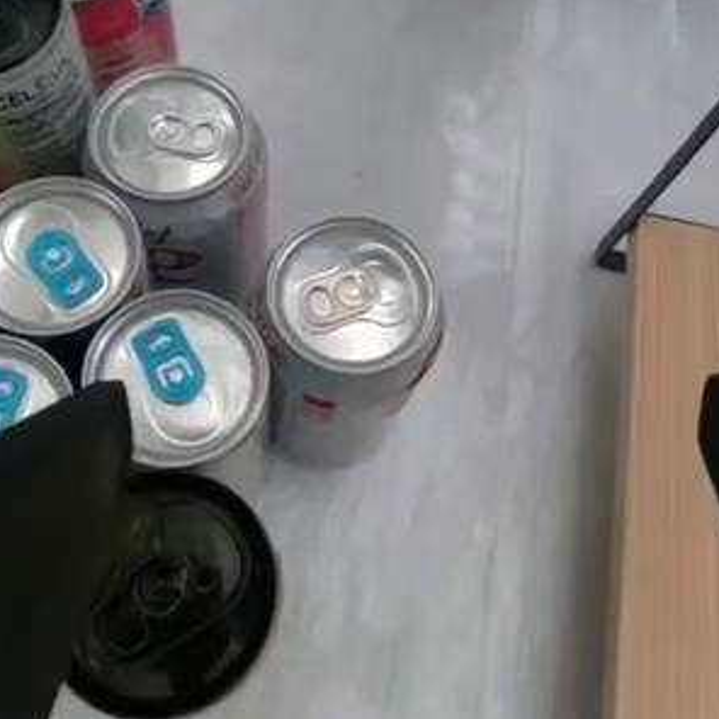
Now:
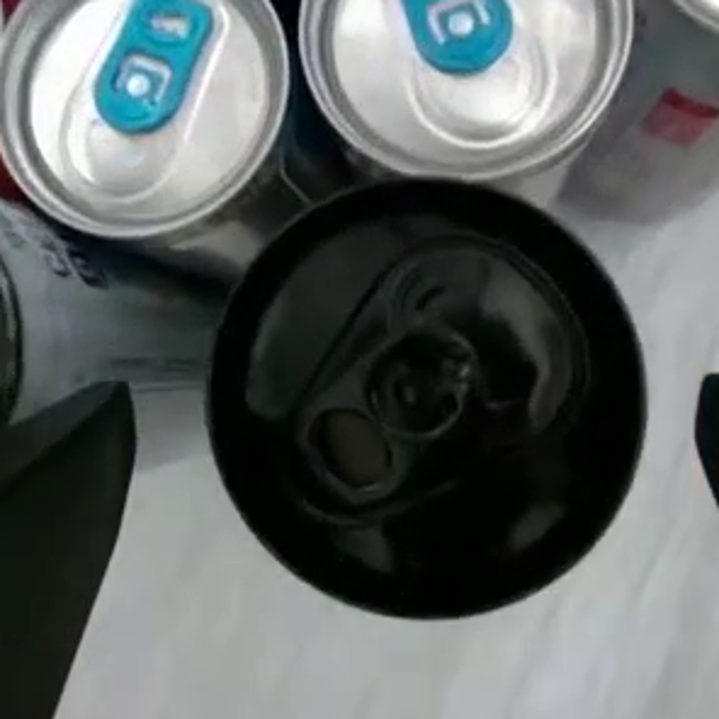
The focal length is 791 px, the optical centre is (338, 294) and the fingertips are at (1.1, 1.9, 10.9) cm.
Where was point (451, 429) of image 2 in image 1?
[178, 607]
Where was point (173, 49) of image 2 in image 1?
[2, 402]
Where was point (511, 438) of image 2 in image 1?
[211, 607]
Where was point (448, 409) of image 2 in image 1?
[176, 596]
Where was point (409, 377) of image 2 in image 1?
[154, 581]
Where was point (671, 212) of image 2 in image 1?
[351, 459]
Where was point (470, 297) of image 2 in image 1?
[190, 535]
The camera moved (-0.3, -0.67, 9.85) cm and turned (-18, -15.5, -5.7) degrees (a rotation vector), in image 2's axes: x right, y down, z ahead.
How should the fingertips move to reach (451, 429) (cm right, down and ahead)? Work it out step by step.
In image 1: (178, 607)
Lens distortion: small
With the camera's turn undone = (178, 607) rotated by (18, 15.5, 5.7) degrees = (383, 334)
Disparity in y = 334 - 429 = -95 px
Pixels from centre = 334 - 294 = 40 px
Depth = (focal length * move down - pixels from centre * move ahead) / disparity = (791 * (-0.67) - 40 * 9.85) / (-95) = (-529.97 - 394) / (-95) = -923.97 / (-95) = 9.7 cm
Right of the camera = (x - centre x) * depth / focal length = (451 - 338) * 9.7 / 791 = 1.4 cm
Down from the camera = (y - centre y) * depth / focal length = (429 - 294) * 9.7 / 791 = 1.7 cm
From the fingertips = (right, down, depth) - fingertips = (1.4, 1.7, 9.7) - (1.1, 1.9, 10.9) = (0.3, -0.2, -1.2) cm
Is that point where the fingertips would close? yes
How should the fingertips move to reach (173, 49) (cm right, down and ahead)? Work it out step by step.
In image 1: (2, 402)
Lens distortion: small
With the camera's turn undone = (2, 402) rotated by (18, 15.5, 5.7) degrees = (236, 130)
Disparity in y = 130 - 49 = 81 px
Pixels from centre = 130 - 294 = -164 px
Depth = (focal length * move down - pixels from centre * move ahead) / disparity = (791 * (-0.67) - (-164) * 9.85) / 81 = (-529.97 - (-1615.4)) / 81 = 1085.43 / 81 = 13.4 cm
Right of the camera = (x - centre x) * depth / focal length = (173 - 338) * 13.4 / 791 = -2.8 cm
Down from the camera = (y - centre y) * depth / focal length = (49 - 294) * 13.4 / 791 = -4.2 cm
From the fingertips = (right, down, depth) - fingertips = (-2.8, -4.2, 13.4) - (1.1, 1.9, 10.9) = (-3.9, -6.1, 2.5) cm
Is that point where the fingertips would close? no
